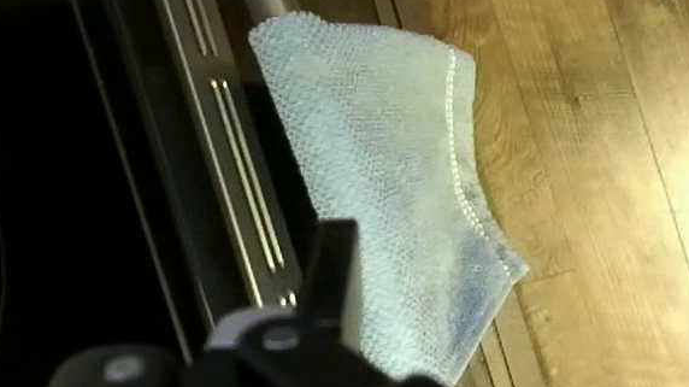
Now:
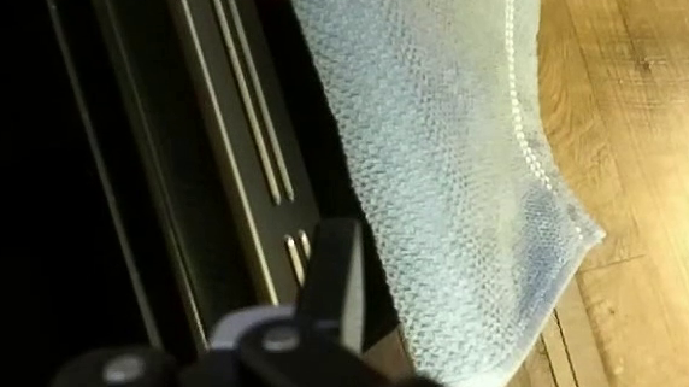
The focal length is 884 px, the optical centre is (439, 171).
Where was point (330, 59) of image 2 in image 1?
[313, 172]
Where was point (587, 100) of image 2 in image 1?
[524, 130]
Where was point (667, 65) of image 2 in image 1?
[594, 100]
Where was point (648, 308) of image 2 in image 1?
[579, 315]
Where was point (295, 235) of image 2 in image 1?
[286, 297]
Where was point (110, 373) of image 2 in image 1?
on the gripper
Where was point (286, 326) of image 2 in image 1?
on the gripper
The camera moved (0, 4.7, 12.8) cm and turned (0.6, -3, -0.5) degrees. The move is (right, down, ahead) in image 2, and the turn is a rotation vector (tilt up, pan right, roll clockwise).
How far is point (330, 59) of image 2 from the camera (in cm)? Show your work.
Same point in image 1: (313, 172)
Lens distortion: small
With the camera's turn undone = (313, 172) rotated by (-0.6, 3, 0.5) degrees = (360, 180)
Disparity in y = 180 - 59 = 121 px
Pixels from centre = 180 - 171 = 9 px
Depth = (focal length * move down - pixels from centre * move ahead) / disparity = (884 * 4.7 - 9 * 12.8) / 121 = (4154.8 - 115.2) / 121 = 4039.6 / 121 = 33.4 cm
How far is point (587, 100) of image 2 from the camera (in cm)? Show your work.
Same point in image 1: (524, 130)
Lens distortion: small
With the camera's turn undone = (524, 130) rotated by (-0.6, 3, 0.5) degrees = (571, 140)
Disparity in y = 140 - 100 = 40 px
Pixels from centre = 140 - 171 = -31 px
Depth = (focal length * move down - pixels from centre * move ahead) / disparity = (884 * 4.7 - (-31) * 12.8) / 40 = (4154.8 - (-396.8)) / 40 = 4551.6 / 40 = 113.8 cm
